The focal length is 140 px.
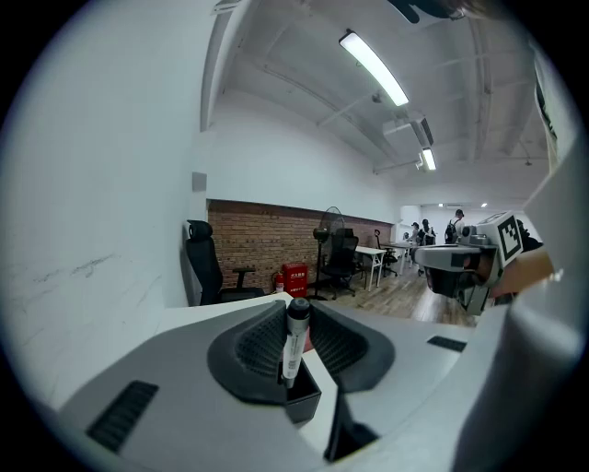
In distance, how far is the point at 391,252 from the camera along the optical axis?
10.080 feet

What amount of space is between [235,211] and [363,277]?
292.7 cm

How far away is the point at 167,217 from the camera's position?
0.564 m

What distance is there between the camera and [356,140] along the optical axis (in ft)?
8.254

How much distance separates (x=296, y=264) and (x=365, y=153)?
3.119 metres

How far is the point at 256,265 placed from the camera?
6.137 feet

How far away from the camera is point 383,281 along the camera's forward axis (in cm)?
263.1

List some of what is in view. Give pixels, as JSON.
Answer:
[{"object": "grey marker pen", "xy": [293, 336]}, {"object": "pen holder", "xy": [303, 403]}]

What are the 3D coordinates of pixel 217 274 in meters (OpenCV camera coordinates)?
(-0.726, 0.374, 1.186)

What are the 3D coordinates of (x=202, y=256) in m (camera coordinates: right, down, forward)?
(-0.736, 0.177, 0.990)

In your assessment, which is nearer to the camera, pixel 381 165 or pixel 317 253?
pixel 317 253

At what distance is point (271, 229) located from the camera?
1.965 metres

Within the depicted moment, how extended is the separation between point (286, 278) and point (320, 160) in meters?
2.013

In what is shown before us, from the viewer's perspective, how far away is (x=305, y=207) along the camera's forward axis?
2.093 metres

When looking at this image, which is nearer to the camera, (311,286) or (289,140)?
(289,140)

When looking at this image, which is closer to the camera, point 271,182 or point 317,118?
point 271,182

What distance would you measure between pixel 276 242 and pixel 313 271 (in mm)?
912

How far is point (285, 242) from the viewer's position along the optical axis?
2.104 metres
